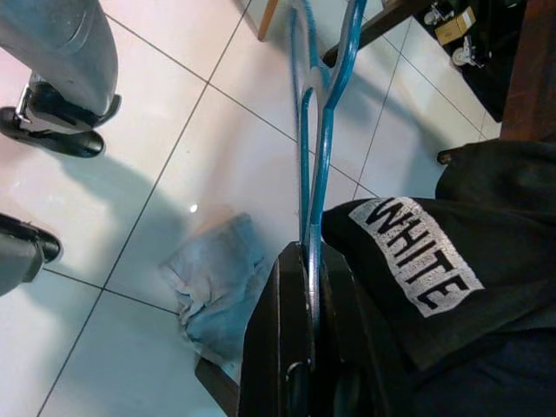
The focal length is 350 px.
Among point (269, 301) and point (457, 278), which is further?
point (457, 278)

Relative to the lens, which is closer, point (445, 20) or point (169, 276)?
point (169, 276)

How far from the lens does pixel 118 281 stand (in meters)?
0.72

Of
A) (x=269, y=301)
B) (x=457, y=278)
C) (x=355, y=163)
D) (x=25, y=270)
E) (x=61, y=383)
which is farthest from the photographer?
(x=355, y=163)

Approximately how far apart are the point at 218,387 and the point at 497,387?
552 mm

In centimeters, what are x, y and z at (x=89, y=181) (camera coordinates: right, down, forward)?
(-38.3, -4.5, 71.2)

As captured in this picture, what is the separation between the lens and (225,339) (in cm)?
78.5

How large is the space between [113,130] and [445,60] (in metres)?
1.18

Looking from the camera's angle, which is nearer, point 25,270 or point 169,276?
point 25,270

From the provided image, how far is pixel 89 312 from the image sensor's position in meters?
0.70

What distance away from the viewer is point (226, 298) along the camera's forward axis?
79.2cm

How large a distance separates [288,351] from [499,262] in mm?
280

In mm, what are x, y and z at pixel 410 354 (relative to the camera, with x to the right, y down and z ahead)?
(103, 117, 273)

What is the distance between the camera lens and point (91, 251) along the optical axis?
70.8cm

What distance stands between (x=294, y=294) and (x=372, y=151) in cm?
107.1

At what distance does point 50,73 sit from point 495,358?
442 millimetres

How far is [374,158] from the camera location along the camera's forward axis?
1.10m

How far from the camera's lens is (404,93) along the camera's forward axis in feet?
3.88

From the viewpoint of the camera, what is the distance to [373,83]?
3.647 feet

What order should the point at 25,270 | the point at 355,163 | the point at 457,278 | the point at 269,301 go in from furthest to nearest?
the point at 355,163, the point at 25,270, the point at 457,278, the point at 269,301

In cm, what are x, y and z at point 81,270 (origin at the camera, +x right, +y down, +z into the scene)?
(-39.1, 13.3, 69.5)

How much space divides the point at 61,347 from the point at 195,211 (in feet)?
1.21

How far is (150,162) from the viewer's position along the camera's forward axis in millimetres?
774
